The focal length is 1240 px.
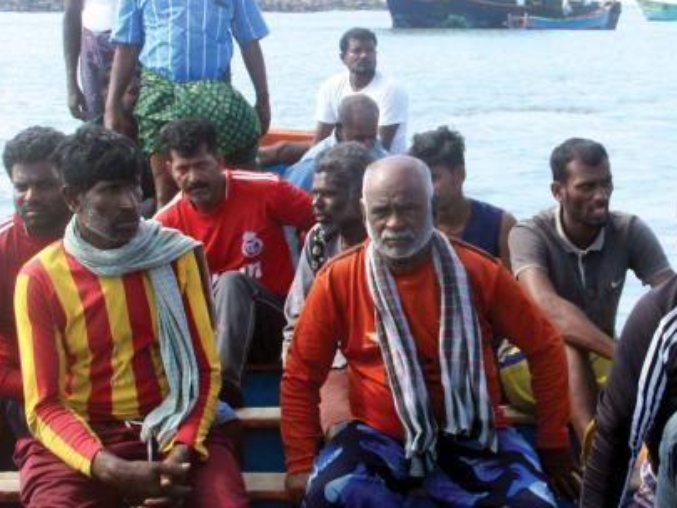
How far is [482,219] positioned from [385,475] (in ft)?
4.99

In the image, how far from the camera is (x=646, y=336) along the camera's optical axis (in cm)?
272

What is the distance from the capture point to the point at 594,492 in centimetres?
269

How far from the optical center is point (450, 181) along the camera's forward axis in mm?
4598

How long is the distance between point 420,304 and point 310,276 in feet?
2.44

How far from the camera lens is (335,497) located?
11.0 ft

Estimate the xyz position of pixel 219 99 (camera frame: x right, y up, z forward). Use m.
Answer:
(-0.52, 0.68, 5.53)

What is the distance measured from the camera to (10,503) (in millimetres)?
3635

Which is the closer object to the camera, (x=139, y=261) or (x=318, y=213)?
(x=139, y=261)

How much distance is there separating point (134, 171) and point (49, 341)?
0.52 metres

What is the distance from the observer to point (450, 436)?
349 cm

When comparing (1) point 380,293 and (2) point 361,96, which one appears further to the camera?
(2) point 361,96

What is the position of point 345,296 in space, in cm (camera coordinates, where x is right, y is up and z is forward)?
(2, -12, 353)

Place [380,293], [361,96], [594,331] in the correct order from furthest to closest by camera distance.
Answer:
[361,96]
[594,331]
[380,293]

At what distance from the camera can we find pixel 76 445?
337 cm

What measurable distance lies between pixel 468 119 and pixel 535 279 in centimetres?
1999

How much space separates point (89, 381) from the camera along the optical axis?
3.55 meters

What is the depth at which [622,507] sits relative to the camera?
271 centimetres

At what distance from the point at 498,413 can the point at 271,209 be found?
1.44 metres

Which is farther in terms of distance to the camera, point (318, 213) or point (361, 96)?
point (361, 96)

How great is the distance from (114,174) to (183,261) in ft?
1.08

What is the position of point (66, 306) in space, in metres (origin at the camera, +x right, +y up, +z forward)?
(-0.74, -0.14, 3.47)

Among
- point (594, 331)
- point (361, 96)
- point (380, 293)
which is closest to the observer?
point (380, 293)
